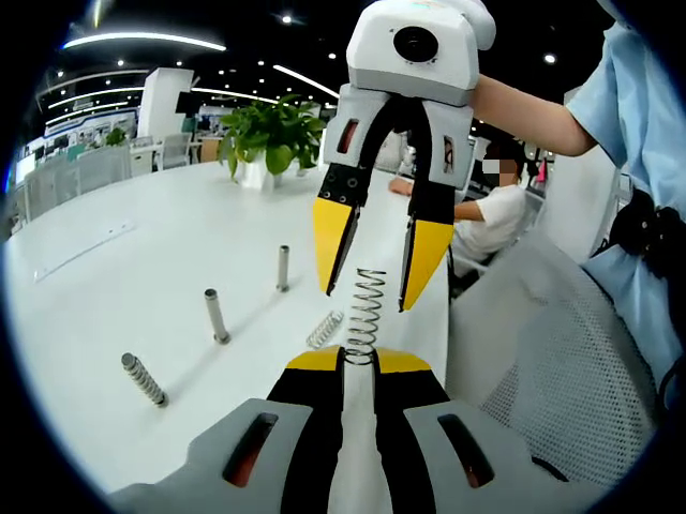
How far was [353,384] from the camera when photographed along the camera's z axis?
0.565ft

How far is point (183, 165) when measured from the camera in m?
2.334

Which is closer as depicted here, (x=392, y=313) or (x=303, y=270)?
(x=392, y=313)

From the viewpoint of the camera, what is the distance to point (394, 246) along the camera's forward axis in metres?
0.456

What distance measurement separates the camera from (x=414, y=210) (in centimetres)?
11.4

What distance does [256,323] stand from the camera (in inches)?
8.26

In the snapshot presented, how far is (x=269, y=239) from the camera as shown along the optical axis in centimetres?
37.6

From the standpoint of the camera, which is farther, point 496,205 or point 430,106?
point 496,205

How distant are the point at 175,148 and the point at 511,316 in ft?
11.255

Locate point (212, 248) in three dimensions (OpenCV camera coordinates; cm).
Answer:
(-22.0, -0.1, 30.9)

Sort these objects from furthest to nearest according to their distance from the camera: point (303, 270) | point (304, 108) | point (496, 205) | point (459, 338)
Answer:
point (496, 205), point (304, 108), point (303, 270), point (459, 338)

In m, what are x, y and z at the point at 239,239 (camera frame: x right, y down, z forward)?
(-0.192, -0.018, 0.352)

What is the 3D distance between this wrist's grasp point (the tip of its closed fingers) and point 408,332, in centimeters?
14.8

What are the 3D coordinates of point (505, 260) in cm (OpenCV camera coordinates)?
(20.5, 1.5, 25.5)

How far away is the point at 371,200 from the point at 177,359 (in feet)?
2.318

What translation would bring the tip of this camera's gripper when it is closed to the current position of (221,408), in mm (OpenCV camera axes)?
(-104, 63, 4)

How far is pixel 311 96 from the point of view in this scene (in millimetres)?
5137

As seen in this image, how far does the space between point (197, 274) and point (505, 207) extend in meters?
1.082

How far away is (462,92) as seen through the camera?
9.6cm

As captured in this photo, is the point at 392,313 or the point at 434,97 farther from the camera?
the point at 392,313

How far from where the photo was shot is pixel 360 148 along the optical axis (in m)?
0.117

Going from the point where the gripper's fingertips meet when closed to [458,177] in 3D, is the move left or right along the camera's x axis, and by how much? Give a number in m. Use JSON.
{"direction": "right", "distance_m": 0.055}

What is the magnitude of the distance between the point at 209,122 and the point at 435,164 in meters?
6.399

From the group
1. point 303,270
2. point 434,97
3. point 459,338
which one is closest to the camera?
point 434,97

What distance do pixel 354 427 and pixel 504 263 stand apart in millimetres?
262

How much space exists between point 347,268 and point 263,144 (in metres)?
0.423

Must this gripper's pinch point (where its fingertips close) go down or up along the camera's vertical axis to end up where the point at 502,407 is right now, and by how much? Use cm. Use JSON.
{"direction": "down", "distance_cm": 8.7}
